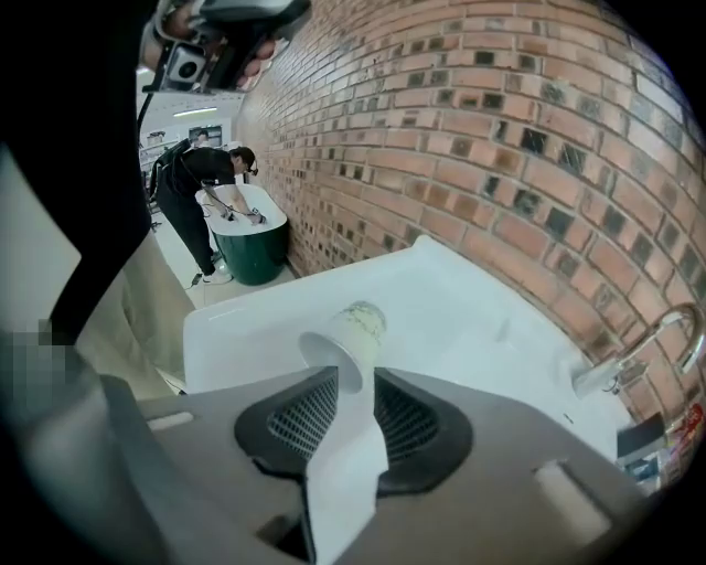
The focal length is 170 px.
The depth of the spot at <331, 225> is 0.77 metres.
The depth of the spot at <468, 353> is 0.23 metres.
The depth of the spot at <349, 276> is 0.30 metres.
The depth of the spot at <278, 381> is 0.08 metres.
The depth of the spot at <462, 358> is 0.23 metres.
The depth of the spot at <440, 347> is 0.24 metres.
